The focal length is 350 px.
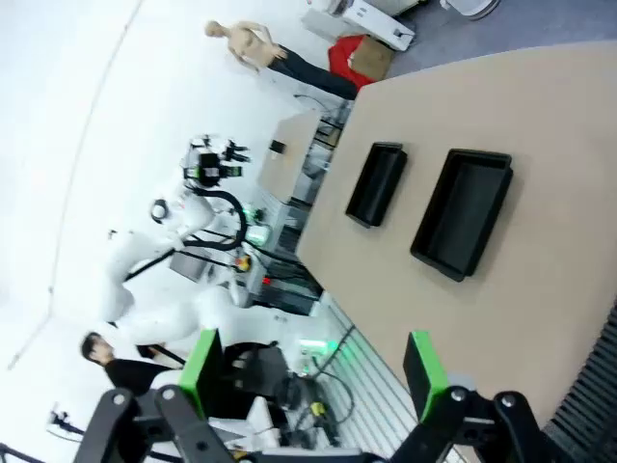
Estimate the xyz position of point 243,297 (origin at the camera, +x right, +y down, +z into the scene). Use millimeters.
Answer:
(-445, 385, 2273)

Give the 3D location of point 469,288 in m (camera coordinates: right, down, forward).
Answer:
(0.229, 0.069, 0.452)

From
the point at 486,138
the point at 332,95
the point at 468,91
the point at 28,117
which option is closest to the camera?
the point at 486,138

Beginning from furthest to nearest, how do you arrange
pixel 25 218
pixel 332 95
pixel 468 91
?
1. pixel 332 95
2. pixel 25 218
3. pixel 468 91

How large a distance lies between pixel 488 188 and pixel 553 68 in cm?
22.5

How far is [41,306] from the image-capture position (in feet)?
9.02

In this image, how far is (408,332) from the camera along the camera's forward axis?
54.2 centimetres

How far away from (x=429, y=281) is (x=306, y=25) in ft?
10.97

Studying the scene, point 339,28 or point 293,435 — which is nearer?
point 293,435

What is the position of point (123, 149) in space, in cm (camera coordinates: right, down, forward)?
(-170.7, -83.9, 278.1)

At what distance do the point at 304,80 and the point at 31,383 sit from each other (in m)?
3.55

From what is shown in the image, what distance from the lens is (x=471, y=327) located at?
0.43 m

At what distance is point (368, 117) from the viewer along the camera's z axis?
0.94m

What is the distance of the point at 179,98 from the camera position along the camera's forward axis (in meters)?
2.87

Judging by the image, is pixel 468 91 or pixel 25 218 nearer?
pixel 468 91

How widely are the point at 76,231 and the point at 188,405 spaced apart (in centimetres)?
346.6

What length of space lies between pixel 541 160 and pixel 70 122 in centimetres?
341.7

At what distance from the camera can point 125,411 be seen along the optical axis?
0.08 m

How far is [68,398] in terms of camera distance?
2010mm

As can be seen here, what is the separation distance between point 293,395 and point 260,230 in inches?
48.83

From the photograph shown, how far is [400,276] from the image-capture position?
60.9 centimetres

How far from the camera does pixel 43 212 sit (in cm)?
258.5

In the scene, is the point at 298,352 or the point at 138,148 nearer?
the point at 298,352
